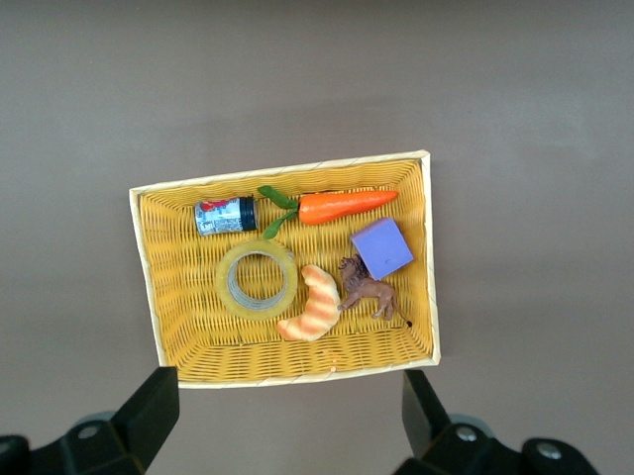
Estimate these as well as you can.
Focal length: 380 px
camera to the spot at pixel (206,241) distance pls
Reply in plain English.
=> It's about 565 mm away.
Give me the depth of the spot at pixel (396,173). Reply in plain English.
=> I'd say 527 mm.
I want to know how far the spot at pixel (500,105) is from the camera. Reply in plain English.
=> Maybe 549 mm.
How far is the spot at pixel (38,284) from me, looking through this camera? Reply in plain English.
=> About 575 mm.
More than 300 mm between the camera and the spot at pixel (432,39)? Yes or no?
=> yes
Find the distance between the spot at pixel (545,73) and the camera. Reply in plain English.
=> 545 mm.
